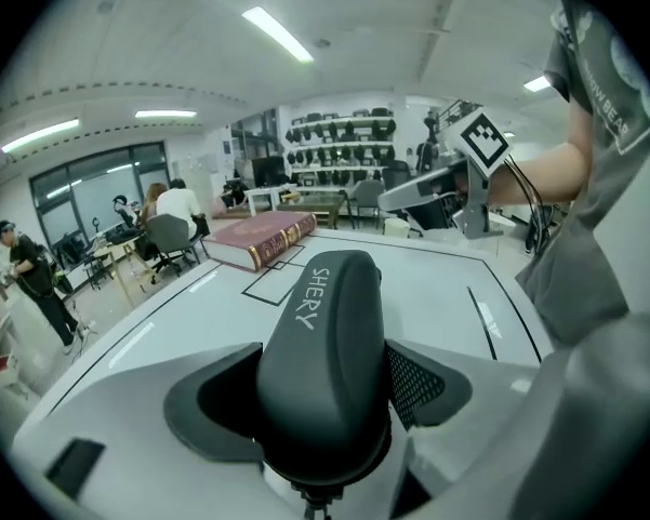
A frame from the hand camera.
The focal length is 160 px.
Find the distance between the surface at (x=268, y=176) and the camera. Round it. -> 238 cm.
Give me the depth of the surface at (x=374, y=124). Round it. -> 207 cm.
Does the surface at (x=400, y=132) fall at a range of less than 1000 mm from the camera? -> No.
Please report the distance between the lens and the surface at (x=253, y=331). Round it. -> 16 cm.
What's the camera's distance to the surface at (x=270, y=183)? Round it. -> 245 cm.
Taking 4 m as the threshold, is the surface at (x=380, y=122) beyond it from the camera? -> No.
